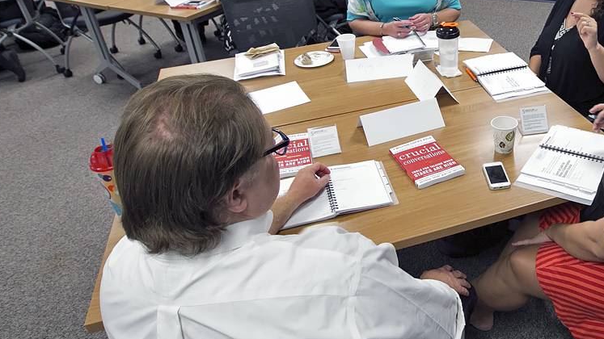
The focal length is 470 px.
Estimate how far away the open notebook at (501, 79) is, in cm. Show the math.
Opposite edges: (463, 61), (548, 90)
True size across the line of sight ≈ 35.9 cm
Size in pixels = √((548 − 463)² + (90 − 61)²) = 90 px
Depth = focal length × true size / size in pixels = 470 × 35.9 / 90 = 187.5 cm
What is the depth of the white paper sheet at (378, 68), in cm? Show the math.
Opposite edges: (345, 71), (413, 64)
True size across the line of sight ≈ 29.6 cm
Size in pixels = √((413 − 345)² + (71 − 64)²) = 68 px
Depth = focal length × true size / size in pixels = 470 × 29.6 / 68 = 204.6 cm
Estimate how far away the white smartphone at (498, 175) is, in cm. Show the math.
Opposite edges: (492, 162), (501, 189)
True size across the line of sight ≈ 8.3 cm
Size in pixels = √((501 − 492)² + (189 − 162)²) = 28 px
Depth = focal length × true size / size in pixels = 470 × 8.3 / 28 = 139.3 cm
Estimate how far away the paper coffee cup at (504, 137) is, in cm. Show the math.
Opposite edges: (504, 115), (504, 154)
True size across the line of sight ≈ 11.9 cm
Size in pixels = 154 − 115 = 39 px
Depth = focal length × true size / size in pixels = 470 × 11.9 / 39 = 143.4 cm
